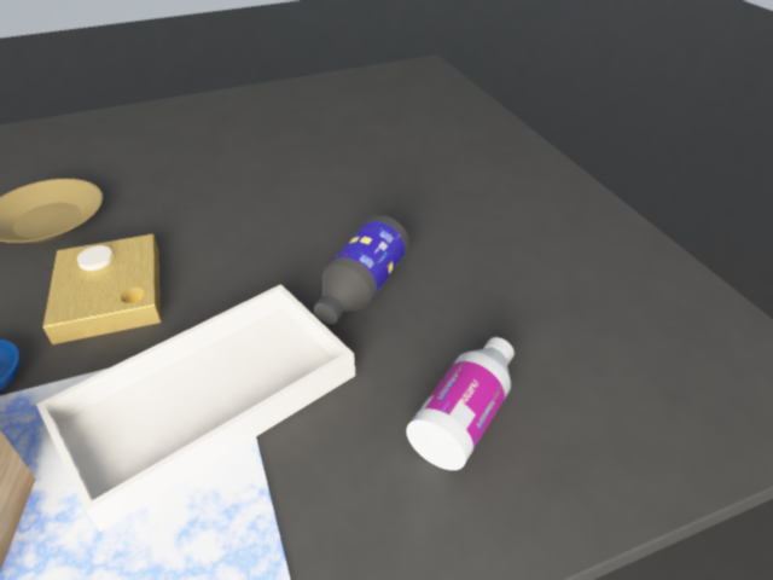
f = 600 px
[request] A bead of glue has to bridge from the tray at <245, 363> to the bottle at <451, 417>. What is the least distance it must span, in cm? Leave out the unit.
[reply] 9.4
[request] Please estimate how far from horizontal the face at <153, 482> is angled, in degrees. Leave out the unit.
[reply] 90
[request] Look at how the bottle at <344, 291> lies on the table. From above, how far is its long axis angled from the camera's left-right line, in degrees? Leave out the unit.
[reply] 65
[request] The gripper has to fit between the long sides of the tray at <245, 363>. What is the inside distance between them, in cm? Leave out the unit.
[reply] 13.1
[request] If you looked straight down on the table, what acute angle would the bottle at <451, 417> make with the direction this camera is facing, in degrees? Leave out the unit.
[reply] 33
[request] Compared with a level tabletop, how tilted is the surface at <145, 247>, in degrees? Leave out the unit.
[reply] 0
